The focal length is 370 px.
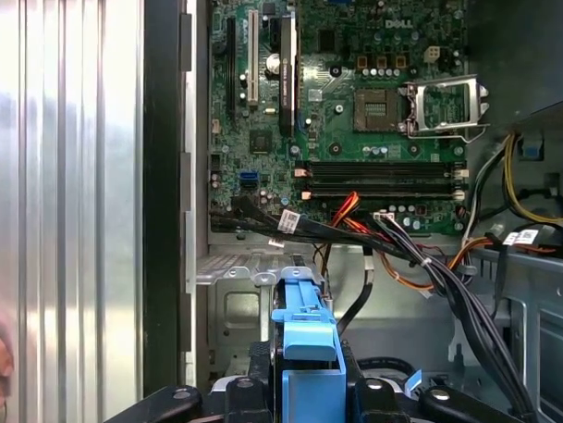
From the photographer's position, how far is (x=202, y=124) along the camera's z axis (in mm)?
334

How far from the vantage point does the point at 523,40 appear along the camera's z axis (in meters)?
0.277

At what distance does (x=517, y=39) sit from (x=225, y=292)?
331 mm

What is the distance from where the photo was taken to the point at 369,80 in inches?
13.78

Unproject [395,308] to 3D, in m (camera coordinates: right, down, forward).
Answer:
(0.114, 0.097, 0.367)

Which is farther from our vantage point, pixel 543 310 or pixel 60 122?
pixel 60 122

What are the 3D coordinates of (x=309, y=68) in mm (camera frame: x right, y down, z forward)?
(27, -136, 351)

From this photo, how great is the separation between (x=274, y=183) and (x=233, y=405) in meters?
0.266

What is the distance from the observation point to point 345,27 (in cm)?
35.1

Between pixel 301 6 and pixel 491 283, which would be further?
pixel 301 6

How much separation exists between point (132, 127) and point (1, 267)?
195mm

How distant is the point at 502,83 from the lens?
305 millimetres

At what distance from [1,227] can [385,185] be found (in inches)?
15.03

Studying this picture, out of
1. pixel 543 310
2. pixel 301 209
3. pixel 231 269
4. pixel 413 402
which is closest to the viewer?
pixel 413 402

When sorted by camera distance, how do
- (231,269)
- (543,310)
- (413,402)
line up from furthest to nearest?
(543,310) → (231,269) → (413,402)

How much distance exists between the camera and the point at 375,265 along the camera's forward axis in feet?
1.204

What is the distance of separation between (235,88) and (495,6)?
0.779 feet

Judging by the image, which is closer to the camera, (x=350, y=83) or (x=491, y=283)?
(x=491, y=283)

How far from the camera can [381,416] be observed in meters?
0.092

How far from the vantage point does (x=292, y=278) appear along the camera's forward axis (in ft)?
0.677

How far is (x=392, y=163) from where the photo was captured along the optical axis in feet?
1.135

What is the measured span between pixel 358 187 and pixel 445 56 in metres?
0.152

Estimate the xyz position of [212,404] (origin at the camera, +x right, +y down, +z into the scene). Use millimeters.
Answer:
(-21, 58, 109)
